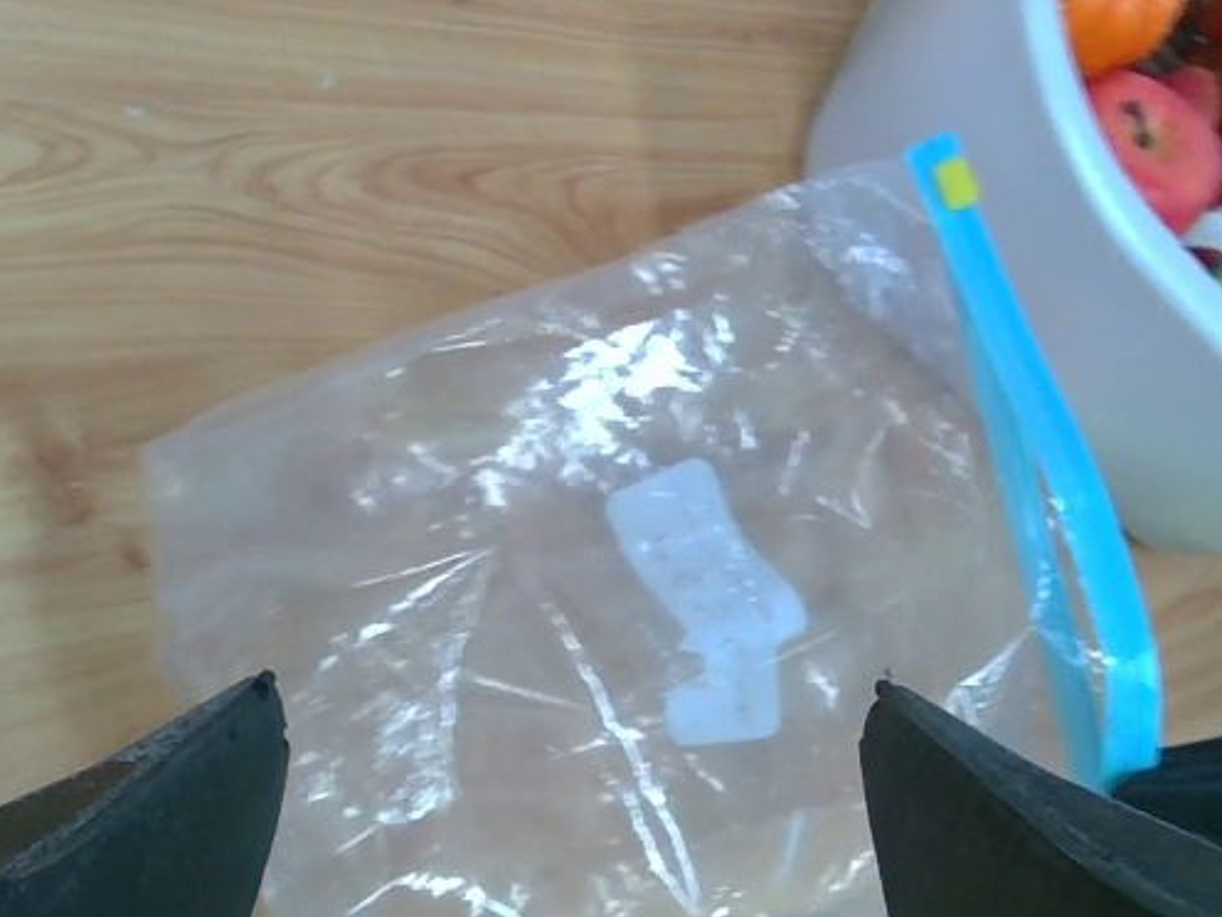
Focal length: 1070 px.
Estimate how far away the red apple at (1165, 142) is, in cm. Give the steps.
Actual span ~ 6.1 cm
Endpoints: (1114, 71), (1208, 203)
Apparent span = sqrt((1208 - 1114)**2 + (203 - 71)**2) = 162 px
Depth = focal length * actual span / apparent span = 1070 * 6.1 / 162 = 40.3 cm
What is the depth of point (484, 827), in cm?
34.7
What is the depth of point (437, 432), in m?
0.355
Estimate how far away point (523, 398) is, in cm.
36.4
